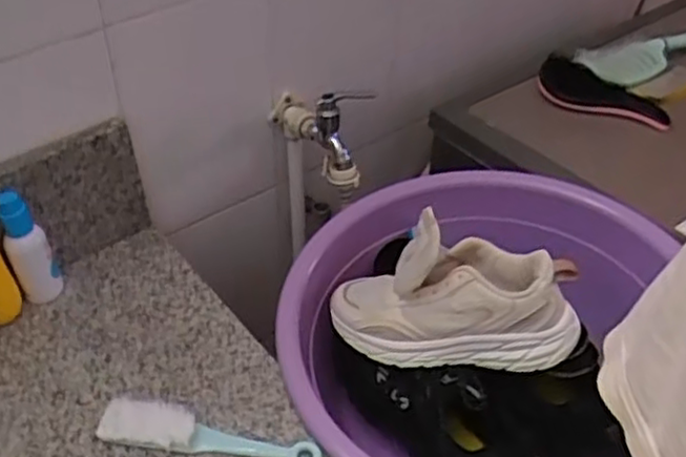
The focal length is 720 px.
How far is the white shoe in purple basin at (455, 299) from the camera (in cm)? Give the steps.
Opposite edges: (344, 282), (560, 362)
Real size across the view ~ 23.5 cm
Size in the image = sqrt((560 - 344)**2 + (362 - 282)**2) = 230 px
Distance from the camera = focal length * real size / size in the image = 720 * 23.5 / 230 = 73.6 cm
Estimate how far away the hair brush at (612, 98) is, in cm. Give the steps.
Opposite edges: (540, 66), (668, 129)
Real size across the view ~ 18.9 cm
Size in the image = sqrt((668 - 540)**2 + (129 - 66)**2) = 143 px
Distance from the camera = focal length * real size / size in the image = 720 * 18.9 / 143 = 95.2 cm
